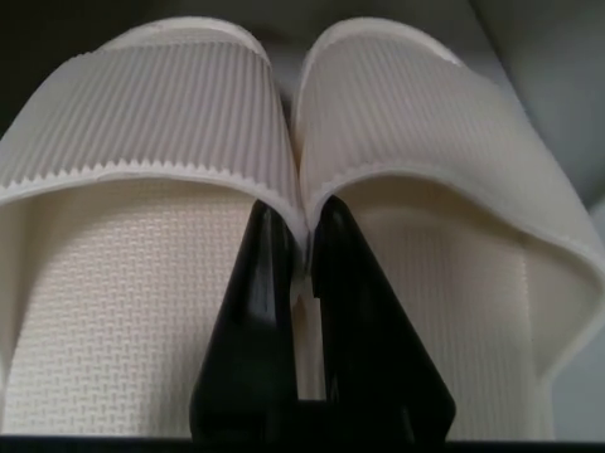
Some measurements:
Query: Looking at this photo, is the spot at (x=591, y=28) farther from the camera than the spot at (x=275, y=48)?
Result: no
Query: Depth of the spot at (x=304, y=34) from the viewer, in inches? Leave out the unit.
Result: 10.3
Query: the depth at the spot at (x=543, y=122), in inches? Leave out the unit.
Result: 9.8
